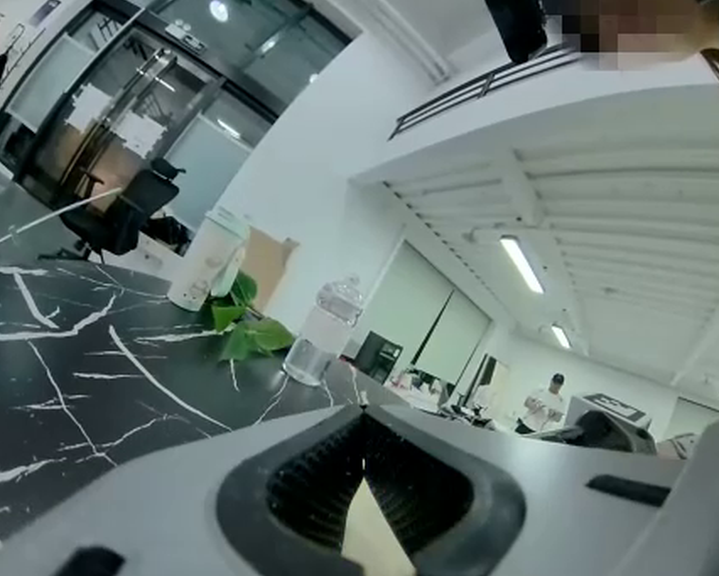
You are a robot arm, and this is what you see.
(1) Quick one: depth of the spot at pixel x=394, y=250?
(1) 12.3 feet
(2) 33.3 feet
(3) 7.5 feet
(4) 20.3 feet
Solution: 1
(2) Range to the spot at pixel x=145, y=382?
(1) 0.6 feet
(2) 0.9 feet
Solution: 1
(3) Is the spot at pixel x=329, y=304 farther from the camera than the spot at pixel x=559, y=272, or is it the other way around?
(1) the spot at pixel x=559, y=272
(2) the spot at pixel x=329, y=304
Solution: 1
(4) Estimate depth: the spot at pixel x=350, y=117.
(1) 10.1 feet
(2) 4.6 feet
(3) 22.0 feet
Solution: 1
